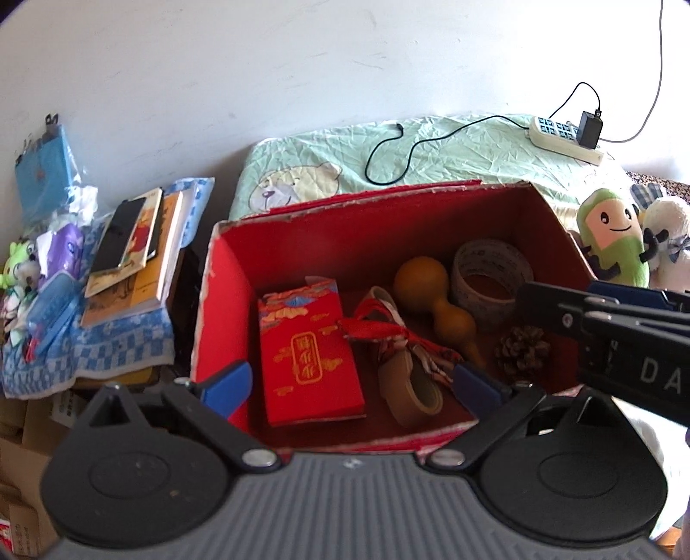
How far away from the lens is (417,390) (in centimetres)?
24.9

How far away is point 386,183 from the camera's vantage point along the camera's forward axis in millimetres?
446

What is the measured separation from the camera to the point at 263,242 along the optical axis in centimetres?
26.3

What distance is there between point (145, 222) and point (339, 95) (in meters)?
0.408

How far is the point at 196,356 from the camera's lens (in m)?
0.180

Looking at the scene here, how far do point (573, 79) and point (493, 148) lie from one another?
352 millimetres

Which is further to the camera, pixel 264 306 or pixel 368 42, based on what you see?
pixel 368 42

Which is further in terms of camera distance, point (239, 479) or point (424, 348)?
point (424, 348)

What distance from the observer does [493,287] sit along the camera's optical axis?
0.319m

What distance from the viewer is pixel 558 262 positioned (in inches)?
9.04

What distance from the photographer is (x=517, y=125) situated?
1.715 feet

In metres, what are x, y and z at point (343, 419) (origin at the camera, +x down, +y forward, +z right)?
(0.111, 0.257, -0.009)

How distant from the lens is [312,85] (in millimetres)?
491

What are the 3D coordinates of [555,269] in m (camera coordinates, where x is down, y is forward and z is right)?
(-0.018, 0.237, 0.174)

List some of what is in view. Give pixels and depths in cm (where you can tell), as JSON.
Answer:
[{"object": "brown tape roll", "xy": [411, 394], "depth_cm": 23.4}, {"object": "red envelope packet", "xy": [311, 366], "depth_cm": 25.3}, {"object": "red box", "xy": [224, 301], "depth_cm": 23.9}, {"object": "pine cone", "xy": [522, 353], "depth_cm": 24.7}, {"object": "large clear tape roll", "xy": [492, 280]}]

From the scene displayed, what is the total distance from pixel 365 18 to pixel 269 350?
55.3cm

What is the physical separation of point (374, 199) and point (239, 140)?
42.9cm

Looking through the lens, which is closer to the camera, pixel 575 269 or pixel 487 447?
pixel 487 447
